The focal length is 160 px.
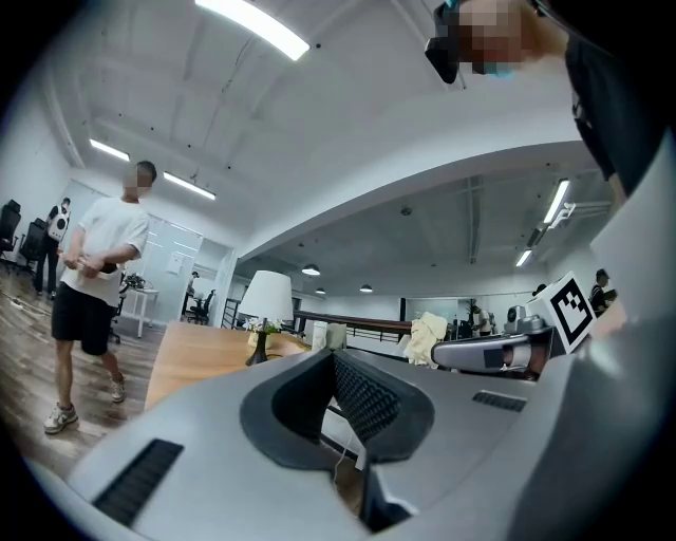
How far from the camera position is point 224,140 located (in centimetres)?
213.3

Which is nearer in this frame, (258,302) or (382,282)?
(258,302)

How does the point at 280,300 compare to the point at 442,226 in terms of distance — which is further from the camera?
the point at 442,226

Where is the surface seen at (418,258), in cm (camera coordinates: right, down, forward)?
(280.5, -44.3, 495.1)

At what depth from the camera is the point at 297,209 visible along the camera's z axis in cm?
235.5

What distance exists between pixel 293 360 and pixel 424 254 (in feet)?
17.725

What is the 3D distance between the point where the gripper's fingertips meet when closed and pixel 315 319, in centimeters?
139.9

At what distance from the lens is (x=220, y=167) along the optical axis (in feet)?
9.004

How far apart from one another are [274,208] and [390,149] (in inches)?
102.07

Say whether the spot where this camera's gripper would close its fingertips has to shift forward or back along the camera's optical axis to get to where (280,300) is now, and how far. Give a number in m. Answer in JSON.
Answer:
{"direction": "forward", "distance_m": 0.428}

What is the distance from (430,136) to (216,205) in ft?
15.219

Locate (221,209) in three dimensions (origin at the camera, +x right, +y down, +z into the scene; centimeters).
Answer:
(-299.2, -163.5, 352.8)

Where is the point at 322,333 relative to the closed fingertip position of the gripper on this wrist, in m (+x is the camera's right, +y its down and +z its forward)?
(-0.078, 0.305, 0.775)

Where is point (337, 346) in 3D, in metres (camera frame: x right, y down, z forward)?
(0.016, 0.444, 0.897)

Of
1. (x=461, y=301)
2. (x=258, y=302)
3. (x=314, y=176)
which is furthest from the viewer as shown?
(x=461, y=301)

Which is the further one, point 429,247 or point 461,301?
point 461,301

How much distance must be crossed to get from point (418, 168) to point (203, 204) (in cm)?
461.1

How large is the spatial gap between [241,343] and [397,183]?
1.653 m

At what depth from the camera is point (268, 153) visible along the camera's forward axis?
247.3 cm

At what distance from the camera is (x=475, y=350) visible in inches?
4.58

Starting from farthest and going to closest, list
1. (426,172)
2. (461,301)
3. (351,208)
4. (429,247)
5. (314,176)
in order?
(461,301)
(429,247)
(314,176)
(351,208)
(426,172)

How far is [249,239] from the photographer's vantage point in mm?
3825

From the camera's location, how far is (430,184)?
115.7 centimetres

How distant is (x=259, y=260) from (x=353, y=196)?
5.557m

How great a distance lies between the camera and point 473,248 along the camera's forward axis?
12.583 feet

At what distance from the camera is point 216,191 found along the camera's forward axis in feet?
10.922

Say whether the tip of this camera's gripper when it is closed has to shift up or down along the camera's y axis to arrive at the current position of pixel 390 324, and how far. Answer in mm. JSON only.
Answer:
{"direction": "down", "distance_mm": 291}
